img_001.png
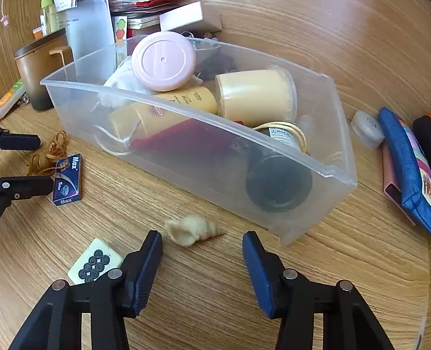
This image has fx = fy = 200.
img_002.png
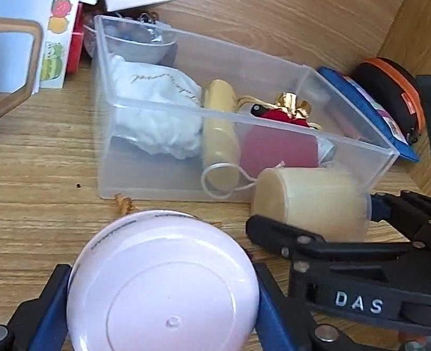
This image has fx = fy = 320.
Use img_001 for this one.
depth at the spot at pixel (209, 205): 14.4 centimetres
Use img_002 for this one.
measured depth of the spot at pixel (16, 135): 20.1 centimetres
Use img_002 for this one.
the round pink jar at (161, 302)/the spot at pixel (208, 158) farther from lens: the spot at pixel (208, 158)
